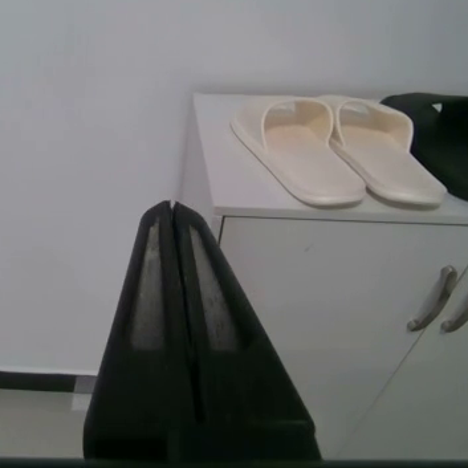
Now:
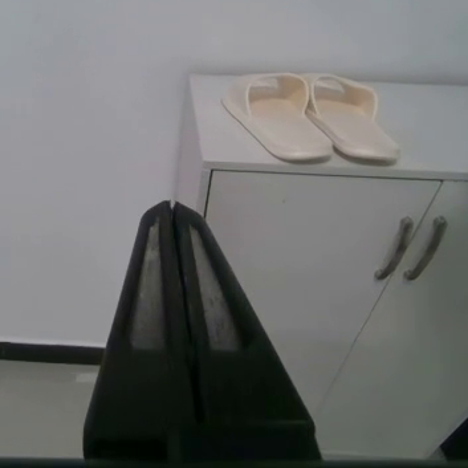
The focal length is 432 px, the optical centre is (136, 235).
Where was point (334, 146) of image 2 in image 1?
[367, 187]
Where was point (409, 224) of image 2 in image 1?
[451, 274]
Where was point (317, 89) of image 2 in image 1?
[342, 116]
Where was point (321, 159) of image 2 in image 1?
[352, 204]
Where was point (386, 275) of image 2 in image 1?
[422, 327]
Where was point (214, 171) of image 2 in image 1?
[226, 218]
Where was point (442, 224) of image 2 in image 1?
out of view
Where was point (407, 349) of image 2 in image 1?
[439, 400]
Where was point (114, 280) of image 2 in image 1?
[112, 309]
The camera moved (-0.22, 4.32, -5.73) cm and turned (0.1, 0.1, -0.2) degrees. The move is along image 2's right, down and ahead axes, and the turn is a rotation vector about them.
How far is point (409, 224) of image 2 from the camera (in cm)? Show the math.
In image 1: (451, 274)
Lens distortion: too large to triangulate
Depth: about 40.2 cm
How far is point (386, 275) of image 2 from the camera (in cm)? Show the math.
In image 1: (422, 327)
Lens distortion: small
Without the rotation = (422, 327) rotated by (-0.1, -0.1, 0.2) degrees = (421, 329)
Parallax in y = 329 - 275 = 54 px
Pixels from centre = 329 - 235 = 94 px
Depth = (focal length * move down - pixels from centre * move ahead) / parallax = (432 * 4.32 - 94 * (-5.73)) / 54 = (1866.24 - (-538.62)) / 54 = 2404.86 / 54 = 44.5 cm
